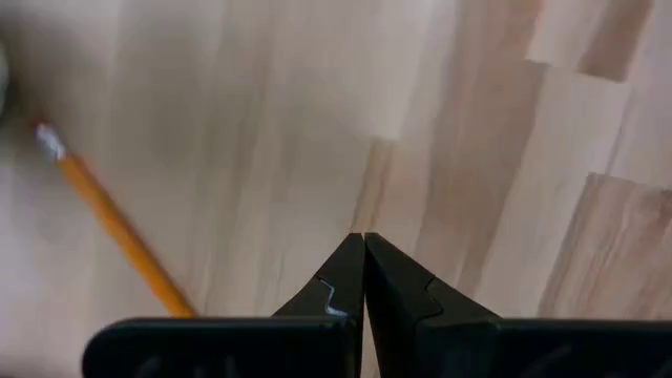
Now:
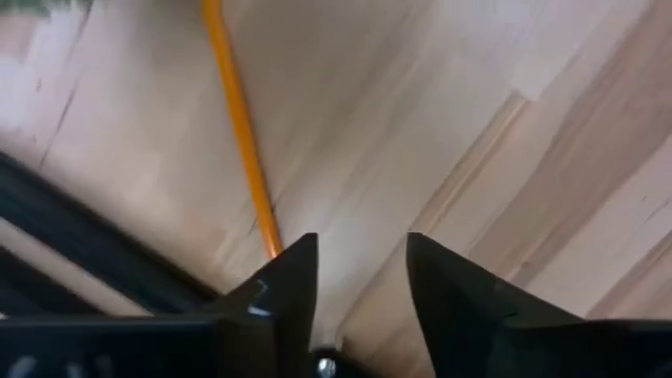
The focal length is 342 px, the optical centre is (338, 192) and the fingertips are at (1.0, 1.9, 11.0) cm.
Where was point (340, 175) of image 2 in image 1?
[251, 267]
